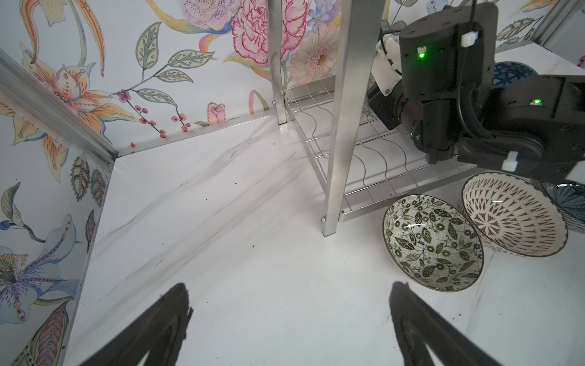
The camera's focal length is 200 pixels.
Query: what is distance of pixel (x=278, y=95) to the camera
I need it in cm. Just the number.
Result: 41.9
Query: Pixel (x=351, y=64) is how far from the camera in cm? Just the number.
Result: 12.0
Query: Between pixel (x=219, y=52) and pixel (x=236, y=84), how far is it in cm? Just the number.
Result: 7.1
